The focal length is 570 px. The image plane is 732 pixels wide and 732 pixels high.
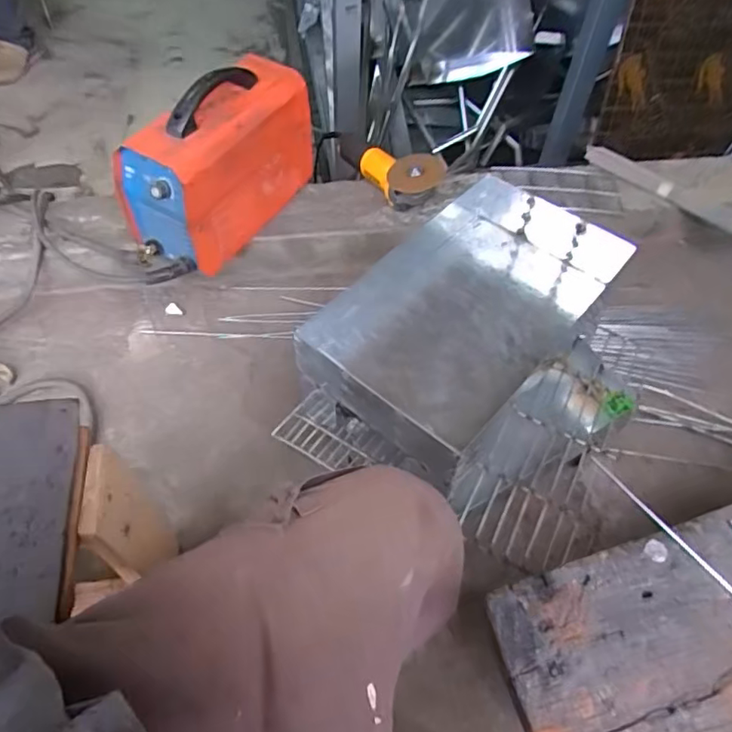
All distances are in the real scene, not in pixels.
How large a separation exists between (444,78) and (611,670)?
1675mm

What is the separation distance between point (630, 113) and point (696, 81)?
0.140 metres

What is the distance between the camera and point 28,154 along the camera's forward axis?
172.8 cm

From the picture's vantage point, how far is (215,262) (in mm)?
943

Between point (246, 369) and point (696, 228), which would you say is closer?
point (246, 369)

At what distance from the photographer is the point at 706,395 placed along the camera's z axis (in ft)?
3.166

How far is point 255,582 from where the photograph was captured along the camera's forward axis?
379 millimetres

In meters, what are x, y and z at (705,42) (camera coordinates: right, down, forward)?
(0.659, -0.628, 1.107)

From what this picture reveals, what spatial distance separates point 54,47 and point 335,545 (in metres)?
2.409

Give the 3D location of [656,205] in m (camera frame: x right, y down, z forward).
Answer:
(0.555, -0.307, 1.090)

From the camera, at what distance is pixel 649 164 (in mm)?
1159

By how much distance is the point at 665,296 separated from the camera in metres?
1.074

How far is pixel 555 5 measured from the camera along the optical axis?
1.642 m

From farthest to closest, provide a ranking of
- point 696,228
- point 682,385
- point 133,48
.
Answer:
point 133,48, point 696,228, point 682,385

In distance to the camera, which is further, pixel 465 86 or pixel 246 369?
pixel 465 86

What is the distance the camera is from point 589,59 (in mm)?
1274

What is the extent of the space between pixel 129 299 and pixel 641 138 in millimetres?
1098

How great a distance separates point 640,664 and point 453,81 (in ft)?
5.352

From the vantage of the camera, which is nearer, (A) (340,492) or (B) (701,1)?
(A) (340,492)

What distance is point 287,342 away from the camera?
99.2 cm

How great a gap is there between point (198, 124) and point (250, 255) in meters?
0.251

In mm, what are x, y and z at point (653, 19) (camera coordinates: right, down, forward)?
(536, -646, 1063)

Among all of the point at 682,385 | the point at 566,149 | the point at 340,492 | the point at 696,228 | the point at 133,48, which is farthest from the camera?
the point at 133,48
